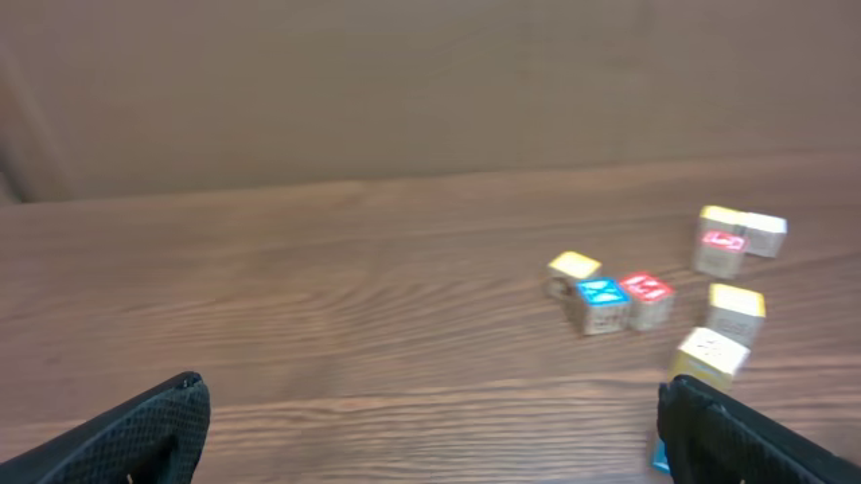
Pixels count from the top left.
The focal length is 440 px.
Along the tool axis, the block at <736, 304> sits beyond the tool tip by 193 millimeters.
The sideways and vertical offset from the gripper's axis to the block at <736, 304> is 222 millimeters to the right and 107 millimeters down.
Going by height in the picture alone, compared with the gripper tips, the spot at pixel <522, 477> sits lower.
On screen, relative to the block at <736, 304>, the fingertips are lower.
